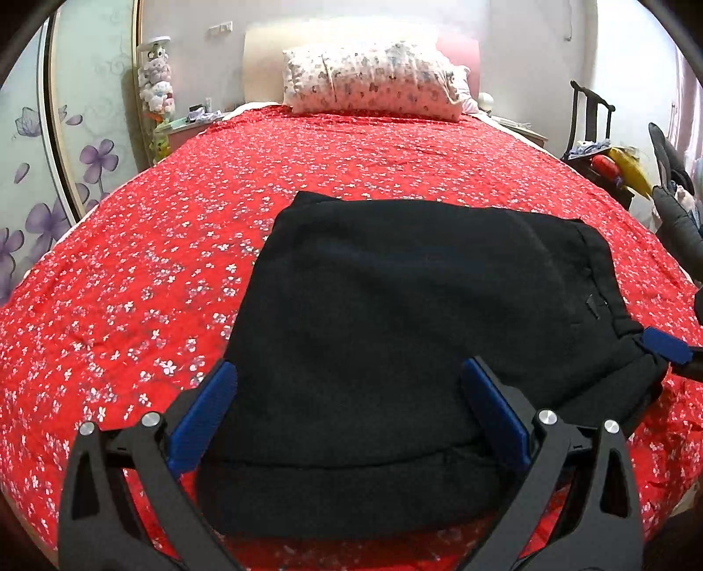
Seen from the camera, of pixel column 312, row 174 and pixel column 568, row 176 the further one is pixel column 568, row 176.
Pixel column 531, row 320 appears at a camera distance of thirteen centimetres.
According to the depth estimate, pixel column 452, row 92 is eighty-one centimetres from the camera.
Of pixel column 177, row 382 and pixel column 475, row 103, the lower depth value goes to pixel column 177, row 382.
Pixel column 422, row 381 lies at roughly eleven centimetres from the camera.
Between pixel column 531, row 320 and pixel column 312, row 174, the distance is thirty-seven centimetres.
